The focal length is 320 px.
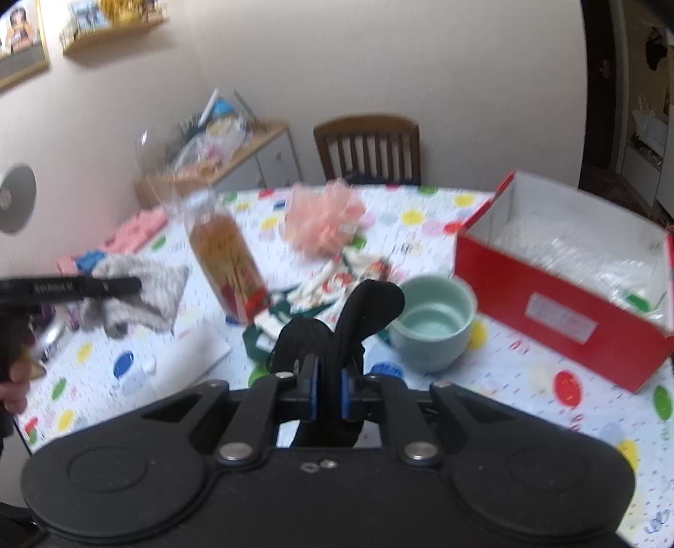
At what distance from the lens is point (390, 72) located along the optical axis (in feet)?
3.169

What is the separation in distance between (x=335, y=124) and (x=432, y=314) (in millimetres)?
1065

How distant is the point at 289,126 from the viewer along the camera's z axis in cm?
124.0

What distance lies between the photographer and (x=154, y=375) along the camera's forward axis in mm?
386

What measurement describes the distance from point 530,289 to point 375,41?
1.106 metres

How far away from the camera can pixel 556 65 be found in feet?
2.298

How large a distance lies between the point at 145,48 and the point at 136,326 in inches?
44.00

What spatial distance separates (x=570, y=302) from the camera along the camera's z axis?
0.236m

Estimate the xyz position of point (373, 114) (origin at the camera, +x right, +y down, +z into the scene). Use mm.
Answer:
(167, -669, 1075)

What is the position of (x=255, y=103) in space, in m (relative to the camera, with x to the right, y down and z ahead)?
(-0.334, -0.821, 1.193)

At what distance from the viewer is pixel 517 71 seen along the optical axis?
31.12 inches

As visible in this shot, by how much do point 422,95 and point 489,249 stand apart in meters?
1.012

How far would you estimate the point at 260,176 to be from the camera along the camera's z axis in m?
1.086

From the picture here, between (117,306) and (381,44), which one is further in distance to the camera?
(381,44)

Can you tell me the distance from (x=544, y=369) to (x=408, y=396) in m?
0.288

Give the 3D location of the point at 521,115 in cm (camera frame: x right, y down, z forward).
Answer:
(73.1, -66.1, 90.3)

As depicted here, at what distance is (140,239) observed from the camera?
0.707 meters

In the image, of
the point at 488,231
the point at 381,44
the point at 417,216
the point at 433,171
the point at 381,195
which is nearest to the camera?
the point at 488,231

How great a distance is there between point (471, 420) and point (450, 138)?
1.266 metres

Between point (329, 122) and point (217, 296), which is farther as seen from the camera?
point (329, 122)

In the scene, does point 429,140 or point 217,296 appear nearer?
point 217,296

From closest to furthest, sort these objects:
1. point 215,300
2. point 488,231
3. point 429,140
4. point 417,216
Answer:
point 488,231 < point 215,300 < point 417,216 < point 429,140

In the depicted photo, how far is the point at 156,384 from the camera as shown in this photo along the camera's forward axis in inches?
14.73
